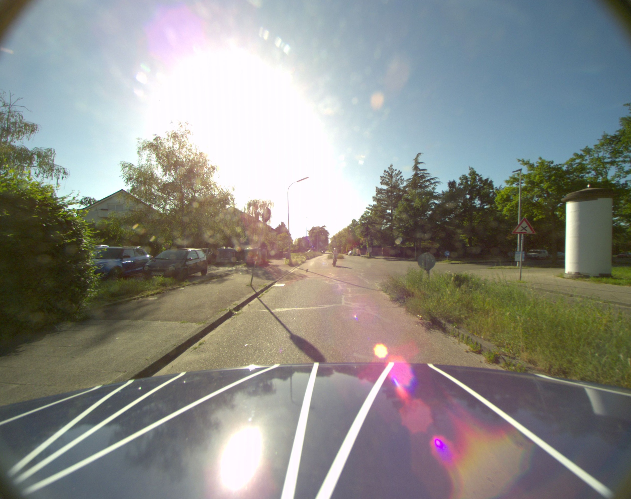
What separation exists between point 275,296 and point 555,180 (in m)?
25.7

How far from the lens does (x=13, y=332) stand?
365cm

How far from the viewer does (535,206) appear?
2202cm

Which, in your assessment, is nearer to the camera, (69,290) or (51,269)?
(51,269)

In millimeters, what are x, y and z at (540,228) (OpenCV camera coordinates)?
(41410, -4392, 40930)

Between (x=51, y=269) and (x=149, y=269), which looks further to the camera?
(x=149, y=269)

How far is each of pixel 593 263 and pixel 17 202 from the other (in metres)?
18.7

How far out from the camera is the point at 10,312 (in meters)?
3.57

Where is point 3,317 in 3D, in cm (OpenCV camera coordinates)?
(-504, 105, 357)

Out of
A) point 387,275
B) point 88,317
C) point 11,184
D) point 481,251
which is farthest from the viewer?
point 481,251

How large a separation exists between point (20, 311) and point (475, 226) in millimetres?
49974

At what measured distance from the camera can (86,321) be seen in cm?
456

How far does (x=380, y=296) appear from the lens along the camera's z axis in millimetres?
6870

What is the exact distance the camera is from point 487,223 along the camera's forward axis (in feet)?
127

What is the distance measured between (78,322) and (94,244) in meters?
1.75

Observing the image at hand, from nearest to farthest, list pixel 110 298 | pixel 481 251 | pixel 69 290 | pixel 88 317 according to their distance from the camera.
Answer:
pixel 69 290 → pixel 88 317 → pixel 110 298 → pixel 481 251

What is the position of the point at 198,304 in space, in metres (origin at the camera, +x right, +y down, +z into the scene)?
(-3.39, 1.51, 6.36)

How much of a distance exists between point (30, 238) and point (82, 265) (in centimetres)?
96

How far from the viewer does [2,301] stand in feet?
11.6

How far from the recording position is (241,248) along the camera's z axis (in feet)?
85.7

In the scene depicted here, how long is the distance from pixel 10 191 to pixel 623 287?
18.1 meters

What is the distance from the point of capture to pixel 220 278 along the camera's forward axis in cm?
1158

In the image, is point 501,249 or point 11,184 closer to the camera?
point 11,184
